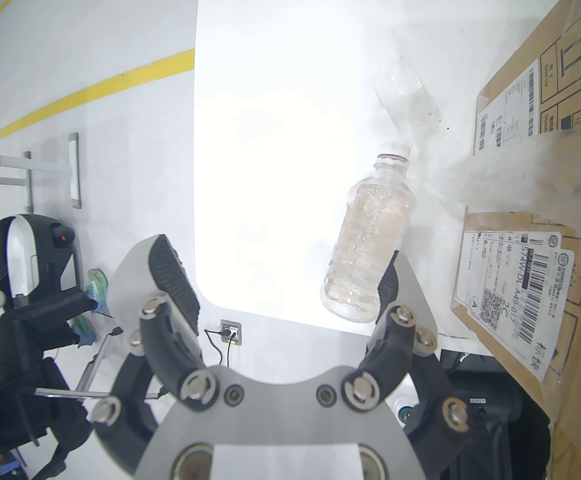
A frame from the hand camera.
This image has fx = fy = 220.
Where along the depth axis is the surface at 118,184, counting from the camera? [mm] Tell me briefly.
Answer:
Maybe 1196 mm.
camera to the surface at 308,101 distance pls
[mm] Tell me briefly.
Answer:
Roughly 265 mm from the viewpoint.
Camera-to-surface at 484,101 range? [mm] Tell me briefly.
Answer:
Around 194 mm.
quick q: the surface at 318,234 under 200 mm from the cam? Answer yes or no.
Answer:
no
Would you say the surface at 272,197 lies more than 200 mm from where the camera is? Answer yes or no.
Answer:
yes
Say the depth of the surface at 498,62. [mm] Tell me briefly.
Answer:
198 mm, roughly.
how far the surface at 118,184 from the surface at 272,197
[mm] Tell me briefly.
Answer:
Straight line: 1314 mm.
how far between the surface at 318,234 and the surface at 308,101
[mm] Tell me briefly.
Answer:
It comes to 167 mm.
